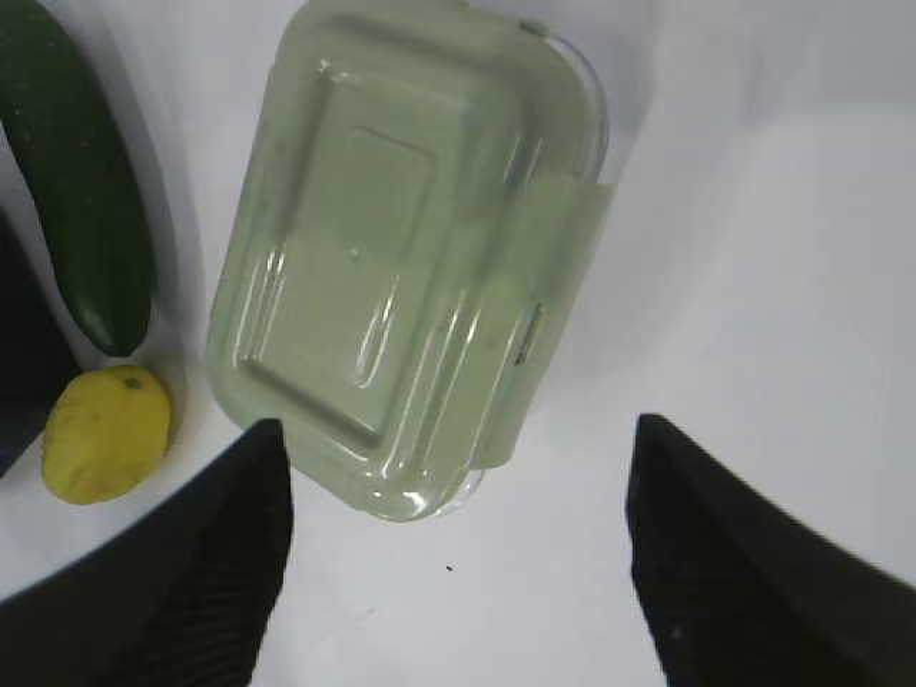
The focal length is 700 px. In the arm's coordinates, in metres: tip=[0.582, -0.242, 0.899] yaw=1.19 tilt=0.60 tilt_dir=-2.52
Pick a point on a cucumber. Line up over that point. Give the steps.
Cucumber: pixel (79, 215)
Spot straight below the gripper: (628, 361)
Error right in the picture ~ -0.217 m
Error up in the picture ~ 0.048 m
Picture right, in the arm's axes = (cos(yaw), sin(yaw)) = (cos(1.19), sin(1.19)) = (0.372, 0.928)
Picture up, in the arm's axes = (-sin(yaw), cos(yaw)) = (-0.928, 0.372)
Move = error right * picture right + error up * picture up = -0.217 * (0.372, 0.928) + 0.048 * (-0.928, 0.372) = (-0.125, -0.184) m
Goal = tip + move = (0.582, -0.242) + (-0.125, -0.184) = (0.457, -0.426) m
Distance to move = sqrt((-0.125)**2 + (-0.184)**2) = 0.222 m
Lined up to begin with (within 0.02 m)? 0.222 >= 0.02, so no
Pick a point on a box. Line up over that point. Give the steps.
Box: pixel (408, 251)
Spot straight below the gripper: (628, 361)
Error right in the picture ~ -0.043 m
Error up in the picture ~ 0.035 m
Picture right, in the arm's axes = (cos(yaw), sin(yaw)) = (cos(1.19), sin(1.19)) = (0.372, 0.928)
Picture up, in the arm's axes = (-sin(yaw), cos(yaw)) = (-0.928, 0.372)
Move = error right * picture right + error up * picture up = -0.043 * (0.372, 0.928) + 0.035 * (-0.928, 0.372) = (-0.048, -0.027) m
Goal = tip + move = (0.582, -0.242) + (-0.048, -0.027) = (0.534, -0.269) m
Distance to move = sqrt((-0.048)**2 + (-0.027)**2) = 0.055 m
Lined up to begin with (within 0.02 m)? 0.055 >= 0.02, so no
